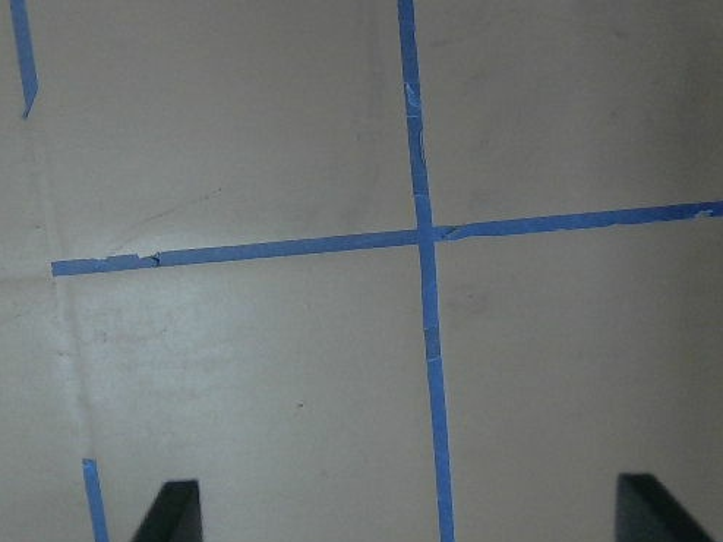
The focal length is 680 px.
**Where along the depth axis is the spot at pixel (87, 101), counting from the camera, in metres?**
about 0.432 metres

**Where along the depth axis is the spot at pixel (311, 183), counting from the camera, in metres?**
about 0.441 metres

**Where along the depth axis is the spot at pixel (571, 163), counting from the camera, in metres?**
about 0.435 metres

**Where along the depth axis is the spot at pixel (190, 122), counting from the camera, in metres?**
about 0.434 metres

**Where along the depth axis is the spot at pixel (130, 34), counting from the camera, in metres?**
about 0.423 metres

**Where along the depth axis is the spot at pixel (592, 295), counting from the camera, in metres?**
about 0.452 metres

